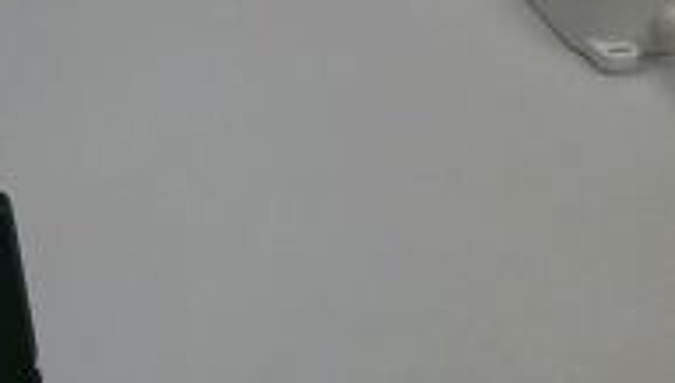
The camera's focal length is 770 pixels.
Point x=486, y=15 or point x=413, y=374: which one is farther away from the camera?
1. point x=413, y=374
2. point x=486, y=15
2.
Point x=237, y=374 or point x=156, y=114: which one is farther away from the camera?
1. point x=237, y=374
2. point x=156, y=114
2.
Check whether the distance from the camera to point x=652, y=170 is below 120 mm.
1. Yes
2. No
2.
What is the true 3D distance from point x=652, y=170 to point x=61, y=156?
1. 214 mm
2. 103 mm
1.
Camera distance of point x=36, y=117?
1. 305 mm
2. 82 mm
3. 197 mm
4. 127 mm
1.
